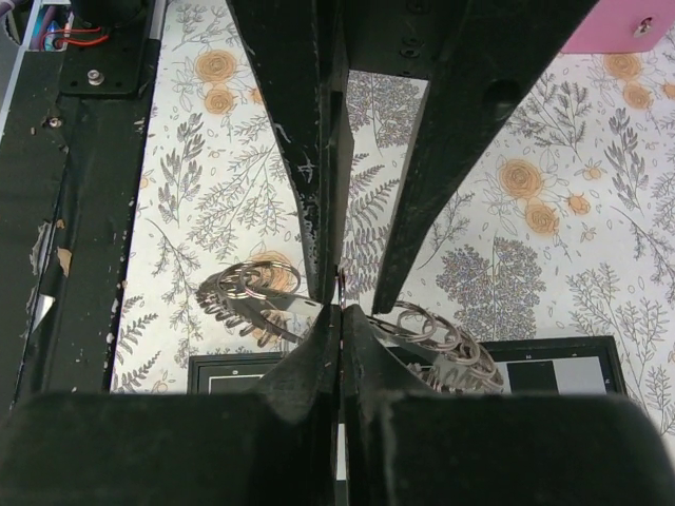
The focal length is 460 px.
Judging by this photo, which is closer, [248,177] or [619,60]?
[248,177]

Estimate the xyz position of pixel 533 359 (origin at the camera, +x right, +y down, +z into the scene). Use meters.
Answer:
(0.145, 0.079, 0.333)

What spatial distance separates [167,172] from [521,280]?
31.5cm

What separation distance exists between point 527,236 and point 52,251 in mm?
395

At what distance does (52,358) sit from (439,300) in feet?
0.986

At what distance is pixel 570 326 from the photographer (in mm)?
363

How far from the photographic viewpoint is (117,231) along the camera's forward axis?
37.8 centimetres

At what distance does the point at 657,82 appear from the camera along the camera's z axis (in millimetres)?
449

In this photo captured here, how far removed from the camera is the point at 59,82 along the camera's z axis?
0.418 metres

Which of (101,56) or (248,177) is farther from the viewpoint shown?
(101,56)

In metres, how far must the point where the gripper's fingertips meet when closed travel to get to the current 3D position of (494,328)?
0.248

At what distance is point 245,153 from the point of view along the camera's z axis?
0.407 metres

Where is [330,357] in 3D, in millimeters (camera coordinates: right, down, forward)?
(-1, 22, 97)

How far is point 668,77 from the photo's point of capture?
1.481ft

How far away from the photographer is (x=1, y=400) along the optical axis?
0.329m

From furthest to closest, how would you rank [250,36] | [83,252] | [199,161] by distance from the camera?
[199,161] > [83,252] > [250,36]

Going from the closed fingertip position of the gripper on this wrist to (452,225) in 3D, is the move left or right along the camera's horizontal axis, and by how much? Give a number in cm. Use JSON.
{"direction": "right", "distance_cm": 9.7}

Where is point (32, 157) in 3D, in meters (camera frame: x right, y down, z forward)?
(-0.264, -0.082, 0.395)

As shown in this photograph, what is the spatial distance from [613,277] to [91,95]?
1.596 ft

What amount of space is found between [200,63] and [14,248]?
0.757ft

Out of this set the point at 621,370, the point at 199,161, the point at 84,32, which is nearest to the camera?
the point at 621,370

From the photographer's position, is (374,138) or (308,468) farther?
(374,138)

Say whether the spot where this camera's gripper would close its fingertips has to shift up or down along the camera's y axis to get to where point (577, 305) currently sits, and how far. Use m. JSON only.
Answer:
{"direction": "down", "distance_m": 0.023}

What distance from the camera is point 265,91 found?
0.103 meters

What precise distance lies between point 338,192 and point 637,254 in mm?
367

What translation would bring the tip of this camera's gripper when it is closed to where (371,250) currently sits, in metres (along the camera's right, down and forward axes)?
(0.027, -0.022, 0.231)

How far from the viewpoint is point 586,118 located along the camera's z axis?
16.98 inches
